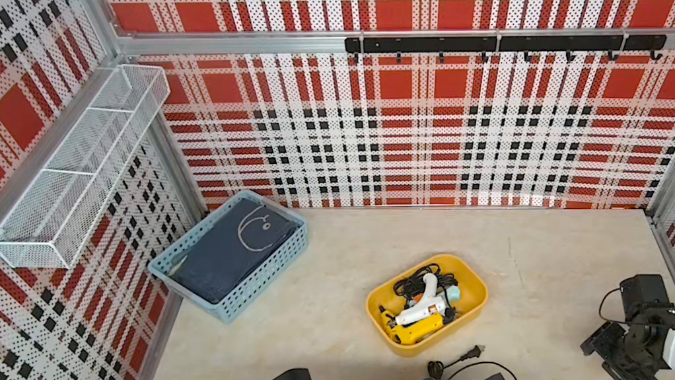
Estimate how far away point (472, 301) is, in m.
1.047
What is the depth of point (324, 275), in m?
1.111
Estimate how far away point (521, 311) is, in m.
1.058
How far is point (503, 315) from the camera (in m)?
1.041
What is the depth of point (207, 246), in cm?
109.6
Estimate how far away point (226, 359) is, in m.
0.992
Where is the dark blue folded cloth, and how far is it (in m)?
(249, 230), 1.093 m
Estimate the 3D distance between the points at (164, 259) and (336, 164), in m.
0.444
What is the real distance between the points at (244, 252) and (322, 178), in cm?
28.6
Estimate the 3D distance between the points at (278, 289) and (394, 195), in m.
0.393
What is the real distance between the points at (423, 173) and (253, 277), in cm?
49.1
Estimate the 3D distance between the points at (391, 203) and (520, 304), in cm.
45.1
